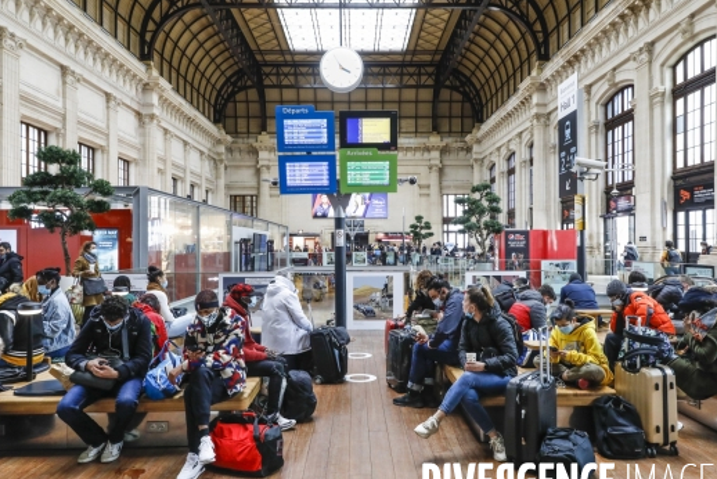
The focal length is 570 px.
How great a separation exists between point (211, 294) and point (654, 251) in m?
17.1

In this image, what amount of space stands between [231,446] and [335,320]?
516 centimetres

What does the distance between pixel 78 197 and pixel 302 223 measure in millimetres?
32441

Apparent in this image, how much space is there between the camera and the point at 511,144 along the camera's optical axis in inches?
1345

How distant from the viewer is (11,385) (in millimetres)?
5224

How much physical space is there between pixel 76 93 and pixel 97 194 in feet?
36.5

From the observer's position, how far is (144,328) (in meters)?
4.71

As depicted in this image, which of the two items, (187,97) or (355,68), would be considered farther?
(187,97)

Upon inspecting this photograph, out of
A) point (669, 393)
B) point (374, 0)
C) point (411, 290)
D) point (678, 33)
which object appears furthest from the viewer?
point (374, 0)

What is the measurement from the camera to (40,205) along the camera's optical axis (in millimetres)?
11788

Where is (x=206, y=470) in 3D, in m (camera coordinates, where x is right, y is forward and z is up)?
(-1.17, 4.44, -1.77)

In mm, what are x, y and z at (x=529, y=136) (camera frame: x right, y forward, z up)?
(9302, 30772, 5611)

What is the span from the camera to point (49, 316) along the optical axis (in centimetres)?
589

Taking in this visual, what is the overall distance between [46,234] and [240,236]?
463cm

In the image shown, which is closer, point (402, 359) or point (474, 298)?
point (474, 298)

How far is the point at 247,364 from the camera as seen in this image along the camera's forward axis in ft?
17.2

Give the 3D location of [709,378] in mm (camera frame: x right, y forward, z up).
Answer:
(2955, 4783, -1171)

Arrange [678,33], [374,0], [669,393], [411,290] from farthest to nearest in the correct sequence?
1. [374,0]
2. [678,33]
3. [411,290]
4. [669,393]

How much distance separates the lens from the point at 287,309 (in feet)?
20.7

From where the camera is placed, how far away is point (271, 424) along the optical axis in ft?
16.2

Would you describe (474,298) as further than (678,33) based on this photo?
No

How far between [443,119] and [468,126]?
2024mm

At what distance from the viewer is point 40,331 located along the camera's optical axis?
559cm
